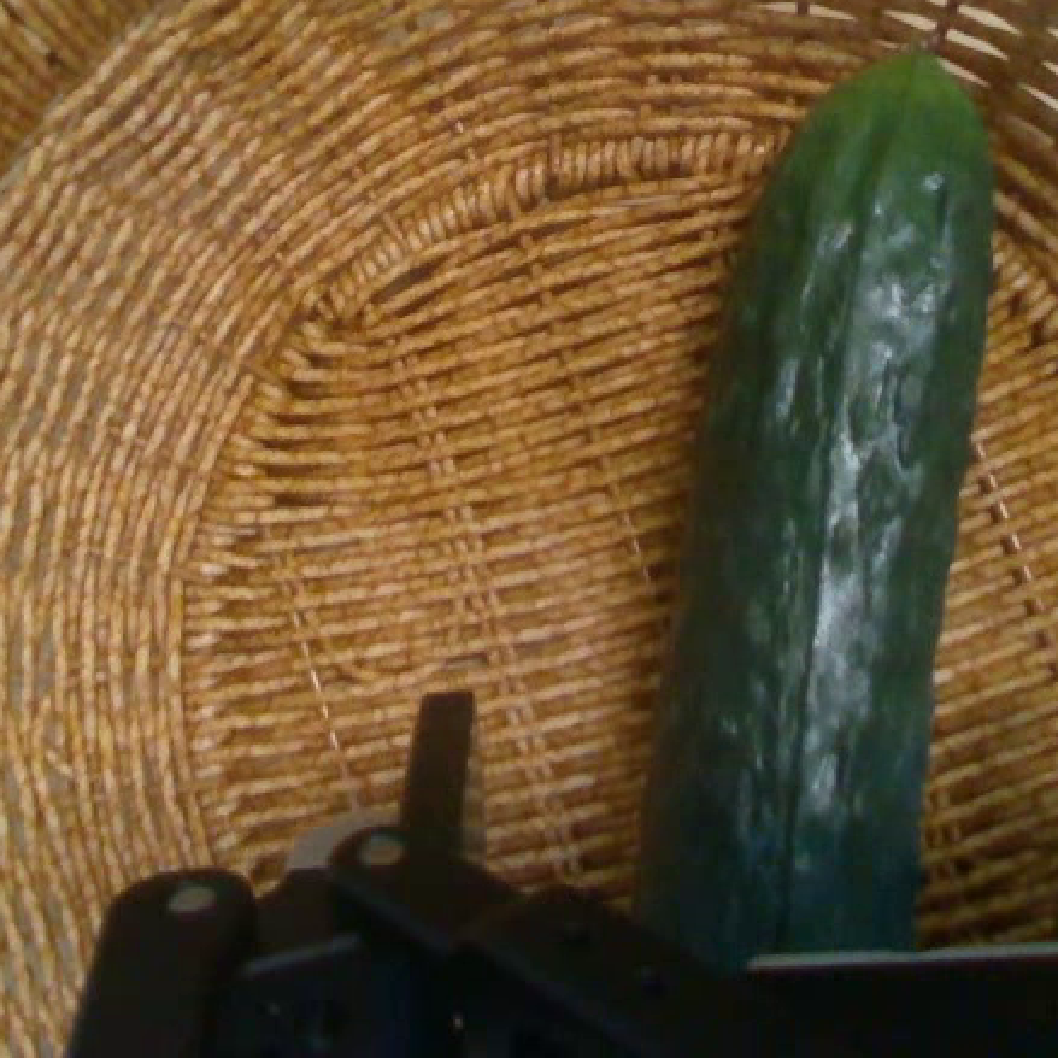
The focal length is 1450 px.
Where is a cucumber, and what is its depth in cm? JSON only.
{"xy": [832, 442], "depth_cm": 21.0}
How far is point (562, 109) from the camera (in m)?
0.248
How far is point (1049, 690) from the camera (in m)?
0.231
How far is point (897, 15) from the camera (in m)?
0.227
